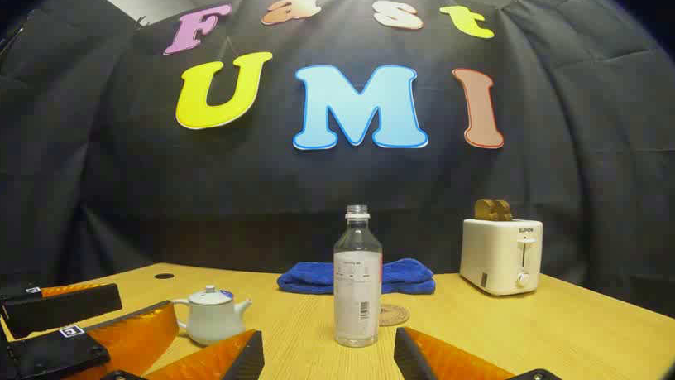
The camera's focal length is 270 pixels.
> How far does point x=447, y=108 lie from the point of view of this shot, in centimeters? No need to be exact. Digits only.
69
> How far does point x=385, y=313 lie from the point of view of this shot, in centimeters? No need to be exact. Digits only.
37
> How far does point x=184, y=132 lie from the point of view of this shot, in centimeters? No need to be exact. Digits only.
68
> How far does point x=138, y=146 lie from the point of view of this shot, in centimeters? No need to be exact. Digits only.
65
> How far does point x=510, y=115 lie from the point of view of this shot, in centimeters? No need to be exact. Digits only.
69
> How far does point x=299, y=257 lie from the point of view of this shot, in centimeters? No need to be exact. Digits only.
64
